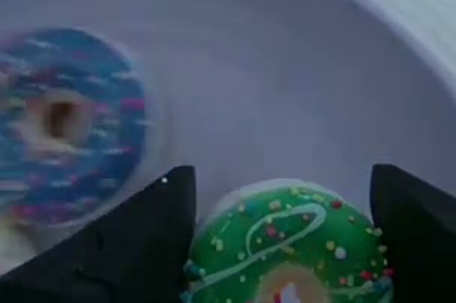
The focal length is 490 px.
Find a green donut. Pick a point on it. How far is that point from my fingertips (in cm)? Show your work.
Where the fingertips would meet: pixel (288, 191), depth ~ 11.0 cm
Green donut: pixel (288, 242), depth ~ 9.3 cm
Forward = object depth - fingertip depth = 9.3 - 11.0 = -1.7 cm
Right of the fingertips ~ -0.2 cm
Down from the fingertips ~ 0.7 cm
Total distance = sqrt(forward**2 + right**2 + down**2) = sqrt((-1.7)**2 + (-0.2)**2 + 0.7**2) = 1.8 cm
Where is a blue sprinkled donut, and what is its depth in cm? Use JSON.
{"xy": [54, 114], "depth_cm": 12.0}
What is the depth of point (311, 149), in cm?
13.6
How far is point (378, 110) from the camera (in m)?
0.136
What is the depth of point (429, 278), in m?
0.079
